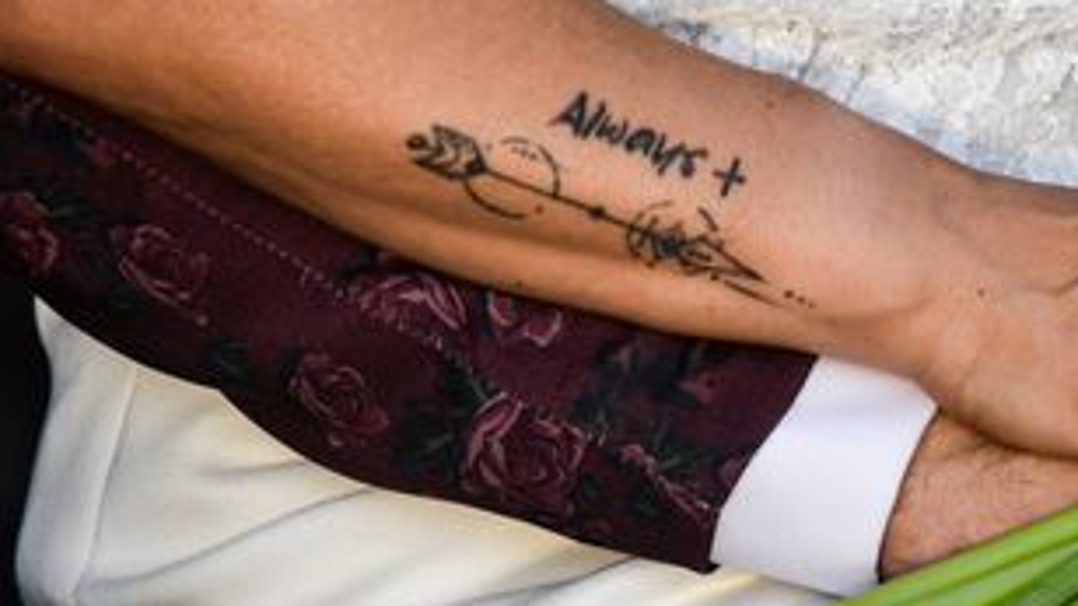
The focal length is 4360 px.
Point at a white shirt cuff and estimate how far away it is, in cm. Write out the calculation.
Location: (824, 481)
Edge pixels: (768, 576), (890, 376)
Size in pixels = √((890 - 768)² + (576 - 376)²) = 234 px
True size ≈ 5.5 cm
Distance = focal length · true size / size in pixels = 4360 · 5.5 / 234 = 102.5 cm
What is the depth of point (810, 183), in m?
1.007
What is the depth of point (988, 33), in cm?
116.8
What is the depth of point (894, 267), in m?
1.005
